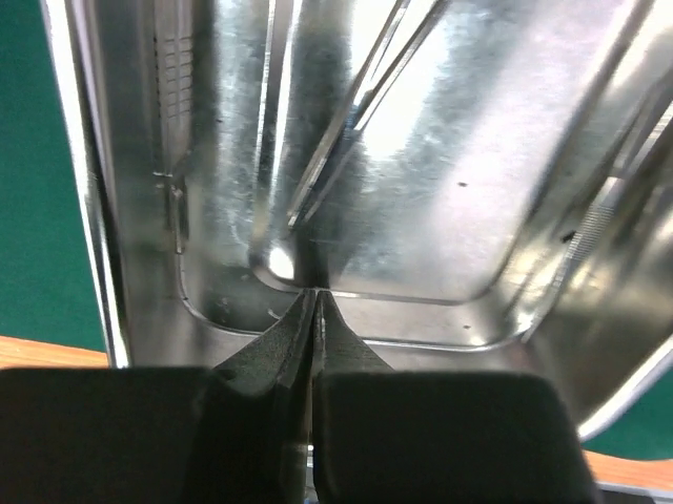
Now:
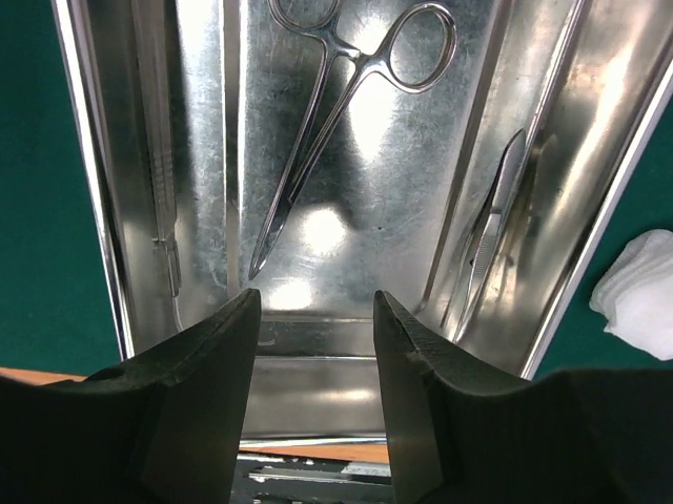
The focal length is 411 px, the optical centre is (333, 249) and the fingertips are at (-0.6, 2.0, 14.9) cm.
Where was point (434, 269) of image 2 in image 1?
[513, 247]
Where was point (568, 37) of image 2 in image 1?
out of view
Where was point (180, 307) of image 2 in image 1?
[185, 268]
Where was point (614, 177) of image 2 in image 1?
out of view
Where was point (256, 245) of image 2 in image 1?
[297, 193]
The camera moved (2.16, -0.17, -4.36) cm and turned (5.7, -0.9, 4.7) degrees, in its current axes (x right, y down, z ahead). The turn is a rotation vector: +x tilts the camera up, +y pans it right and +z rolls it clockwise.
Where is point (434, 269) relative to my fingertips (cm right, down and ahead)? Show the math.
Same point in image 1: (513, 247)
Lens distortion: small
Corrected for the turn = (513, 247) rotated by (-5.7, 0.9, -4.7) degrees = (522, 273)
Shift in x = 522 - 434 = 88 px
Pixels from centre = 522 - 333 = 189 px
Depth = (focal length · move right - pixels from centre · move ahead) / shift = (411 · 2.16 - 189 · (-4.36)) / 88 = (887.76 - (-824.04)) / 88 = 1711.8 / 88 = 19.5 cm
Right of the camera = (x - centre x) · depth / focal length = (434 - 333) · 19.5 / 411 = 4.8 cm
Down from the camera = (y - centre y) · depth / focal length = (269 - 249) · 19.5 / 411 = 0.9 cm
Offset = (right, down, depth) - fingertips = (4.8, 0.9, 19.5) - (-0.6, 2.0, 14.9) = (5.4, -1.1, 4.6) cm
Between the fingers? no
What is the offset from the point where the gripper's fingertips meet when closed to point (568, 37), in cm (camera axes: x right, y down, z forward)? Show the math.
Same point in image 1: out of view, so can't triangulate
Estimated depth ≈ 14.3 cm
Right of the camera ≈ 8.3 cm
Down from the camera ≈ -7.5 cm
Offset = (right, down, depth) - fingertips = (8.3, -7.5, 14.3) - (-0.6, 2.0, 14.9) = (8.9, -9.5, -0.6) cm
Between the fingers? no
